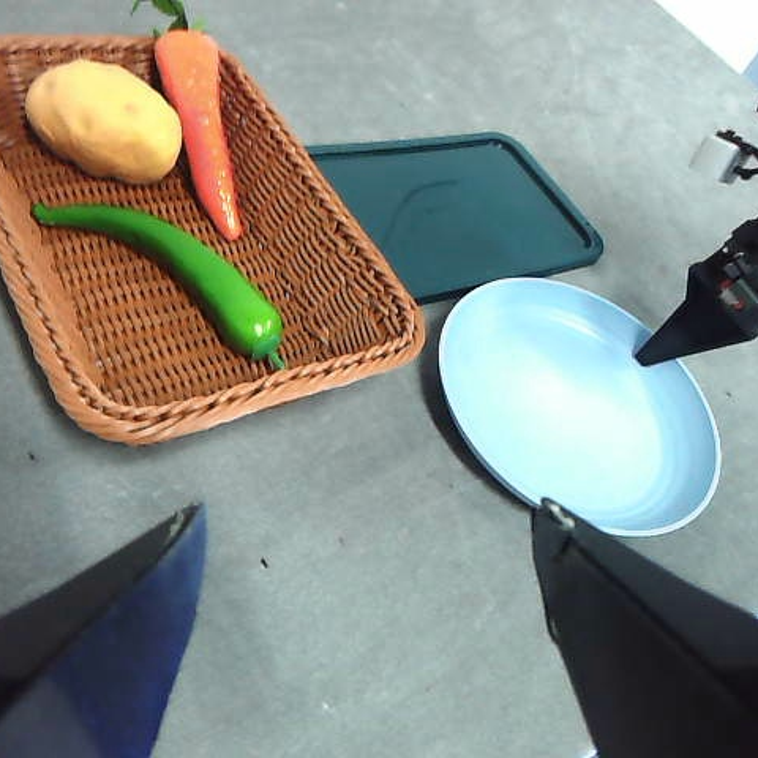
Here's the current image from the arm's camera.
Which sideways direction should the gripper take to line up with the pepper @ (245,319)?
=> Left.
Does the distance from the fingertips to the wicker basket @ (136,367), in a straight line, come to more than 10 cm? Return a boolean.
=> True
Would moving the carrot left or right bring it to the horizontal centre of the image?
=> Right.
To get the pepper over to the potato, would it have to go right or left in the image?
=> Left.
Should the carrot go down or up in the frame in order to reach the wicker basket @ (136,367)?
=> Down.
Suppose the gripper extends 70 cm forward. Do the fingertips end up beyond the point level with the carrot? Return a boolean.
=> True
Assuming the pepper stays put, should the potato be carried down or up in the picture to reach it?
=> Down.
